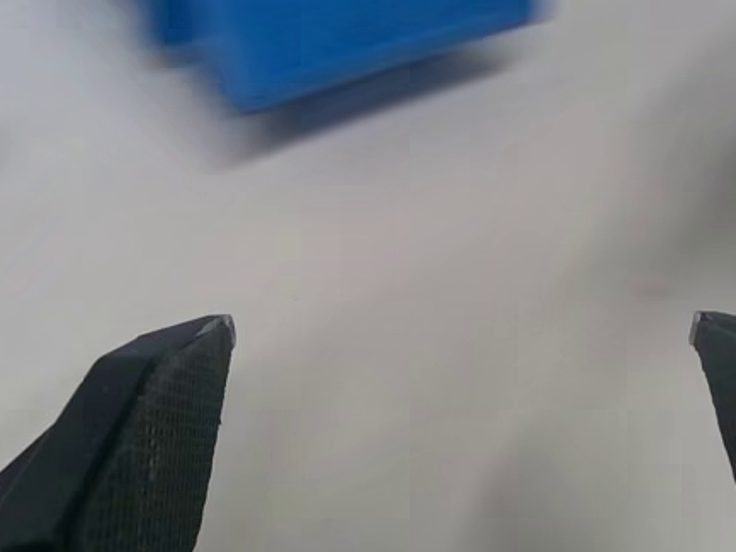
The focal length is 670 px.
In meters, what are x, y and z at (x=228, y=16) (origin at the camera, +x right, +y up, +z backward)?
(-0.035, 0.066, -0.171)

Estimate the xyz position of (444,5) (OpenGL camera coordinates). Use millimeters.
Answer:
(24, 85, -209)

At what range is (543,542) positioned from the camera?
0.439ft

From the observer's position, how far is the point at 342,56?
19.2cm

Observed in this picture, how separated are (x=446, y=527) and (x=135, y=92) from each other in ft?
0.48

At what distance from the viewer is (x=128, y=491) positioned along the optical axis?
0.07 meters

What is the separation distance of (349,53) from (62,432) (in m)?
0.15

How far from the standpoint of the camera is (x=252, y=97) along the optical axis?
18.1 centimetres

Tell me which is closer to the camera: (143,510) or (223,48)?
(143,510)

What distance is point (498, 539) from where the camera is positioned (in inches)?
5.26

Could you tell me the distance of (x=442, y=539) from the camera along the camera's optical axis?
13.1cm

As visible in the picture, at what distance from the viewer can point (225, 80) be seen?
0.18 meters

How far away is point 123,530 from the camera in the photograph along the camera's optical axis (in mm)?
67

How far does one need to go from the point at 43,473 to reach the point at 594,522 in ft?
0.36

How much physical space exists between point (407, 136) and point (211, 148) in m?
0.06

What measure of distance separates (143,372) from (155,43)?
0.16 metres

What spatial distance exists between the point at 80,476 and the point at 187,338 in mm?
27

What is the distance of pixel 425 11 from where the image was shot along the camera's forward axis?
205mm

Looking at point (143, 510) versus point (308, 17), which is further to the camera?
point (308, 17)

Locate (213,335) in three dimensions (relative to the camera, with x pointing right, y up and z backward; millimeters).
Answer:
(-21, -8, -95)
